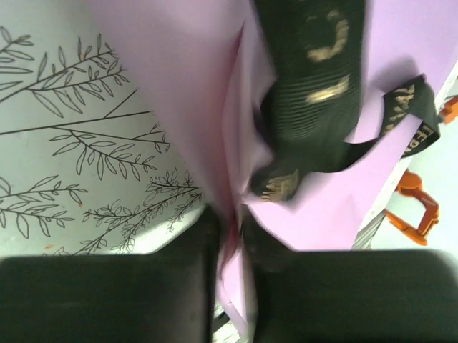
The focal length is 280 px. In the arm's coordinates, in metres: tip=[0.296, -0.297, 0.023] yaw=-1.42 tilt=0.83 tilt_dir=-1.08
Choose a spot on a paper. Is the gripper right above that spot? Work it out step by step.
Paper: at (179, 86)
Spot straight below the gripper: (215, 198)
Error right in the image ≈ -0.018 m
Error up in the image ≈ 0.067 m
Image right, in the arm's axes = (cos(yaw), sin(yaw)) = (cos(-1.42), sin(-1.42)) = (0.150, -0.989)
Image up, in the arm's axes = (-sin(yaw), cos(yaw)) = (0.989, 0.150)
Move = error right × image right + error up × image up = -0.018 × (0.150, -0.989) + 0.067 × (0.989, 0.150) = (0.064, 0.028) m
Goal = tip + move = (0.296, -0.297) + (0.064, 0.028) = (0.360, -0.269) m
Distance to move = √(0.064² + 0.028²) = 0.070 m
Lined up (within 0.02 m)? 0.070 ≥ 0.02, so no
